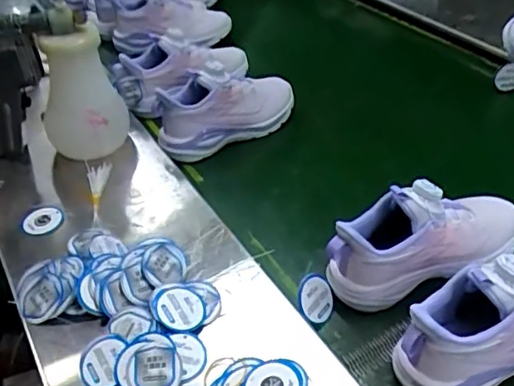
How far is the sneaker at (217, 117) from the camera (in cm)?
80.1
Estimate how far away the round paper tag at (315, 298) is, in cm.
57.3
